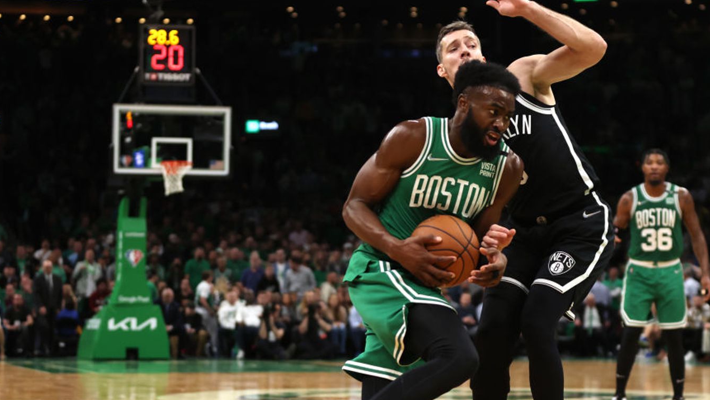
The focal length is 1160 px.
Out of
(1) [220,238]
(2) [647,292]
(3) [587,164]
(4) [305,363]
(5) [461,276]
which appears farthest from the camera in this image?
(1) [220,238]

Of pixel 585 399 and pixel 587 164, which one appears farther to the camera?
pixel 585 399

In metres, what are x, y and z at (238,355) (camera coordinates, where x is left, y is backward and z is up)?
(1.85, -18.37, -2.45)

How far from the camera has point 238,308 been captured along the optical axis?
724 inches

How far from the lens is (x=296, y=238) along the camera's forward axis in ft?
75.8

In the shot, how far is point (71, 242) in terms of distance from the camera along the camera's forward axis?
66.9 ft

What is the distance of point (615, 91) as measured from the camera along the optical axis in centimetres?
2825

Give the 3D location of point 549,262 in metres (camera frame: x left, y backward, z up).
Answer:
(-0.95, -5.71, -0.31)

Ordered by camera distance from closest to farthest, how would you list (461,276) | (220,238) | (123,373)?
(461,276)
(123,373)
(220,238)

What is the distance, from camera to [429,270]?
15.7ft

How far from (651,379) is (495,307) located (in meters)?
9.25

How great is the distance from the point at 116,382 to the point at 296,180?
14.1 meters

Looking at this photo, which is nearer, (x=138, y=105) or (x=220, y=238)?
(x=138, y=105)

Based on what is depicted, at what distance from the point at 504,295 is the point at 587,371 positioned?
415 inches

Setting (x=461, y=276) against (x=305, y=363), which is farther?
(x=305, y=363)

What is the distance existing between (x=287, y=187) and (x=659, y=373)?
12293 millimetres

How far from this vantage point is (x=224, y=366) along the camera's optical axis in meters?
15.9

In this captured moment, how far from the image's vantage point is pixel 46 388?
1141cm

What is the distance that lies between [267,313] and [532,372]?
13208 mm

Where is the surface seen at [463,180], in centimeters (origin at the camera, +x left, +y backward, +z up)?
(-47, -504, 8)

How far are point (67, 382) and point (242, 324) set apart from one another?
6.29 m

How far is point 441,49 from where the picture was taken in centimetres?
579

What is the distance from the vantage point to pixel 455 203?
506 cm
